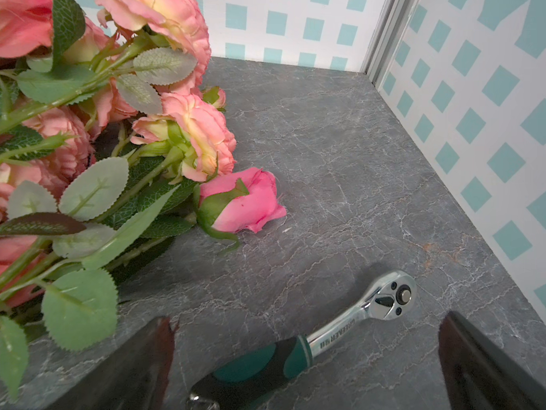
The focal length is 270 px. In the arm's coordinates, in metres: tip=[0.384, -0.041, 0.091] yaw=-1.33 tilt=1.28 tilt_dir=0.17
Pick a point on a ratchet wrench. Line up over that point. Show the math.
Ratchet wrench: pixel (298, 351)
Where the gripper would land: (277, 384)
Gap right in the image: about 0.011 m
Gap up in the image: about 0.015 m
Image right, in the arm's axes = (cos(yaw), sin(yaw)) = (cos(-1.33), sin(-1.33)) = (0.238, -0.971)
Image up, in the arm's axes = (-sin(yaw), cos(yaw)) = (0.971, 0.238)
Move = gap right * image right + gap up * image up = 0.011 * (0.238, -0.971) + 0.015 * (0.971, 0.238) = (0.017, -0.007) m
New position = tip + move = (0.384, -0.041) + (0.017, -0.007) = (0.401, -0.048) m
Length of the move = sqrt(0.017^2 + (-0.007)^2) = 0.018 m
Lined up to begin with (within 0.02 m)? 0.018 < 0.02, so yes
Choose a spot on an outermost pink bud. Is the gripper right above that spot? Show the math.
Outermost pink bud: pixel (241, 201)
Where the gripper would land: (277, 384)
Gap right in the image: about -0.035 m
Gap up in the image: about 0.090 m
Image right, in the arm's axes = (cos(yaw), sin(yaw)) = (cos(-1.33), sin(-1.33)) = (0.238, -0.971)
Image up, in the arm's axes = (-sin(yaw), cos(yaw)) = (0.971, 0.238)
Move = gap right * image right + gap up * image up = -0.035 * (0.238, -0.971) + 0.090 * (0.971, 0.238) = (0.079, 0.055) m
New position = tip + move = (0.384, -0.041) + (0.079, 0.055) = (0.463, 0.014) m
Length of the move = sqrt(0.079^2 + 0.055^2) = 0.096 m
Lined up (within 0.02 m)? 0.096 >= 0.02, so no
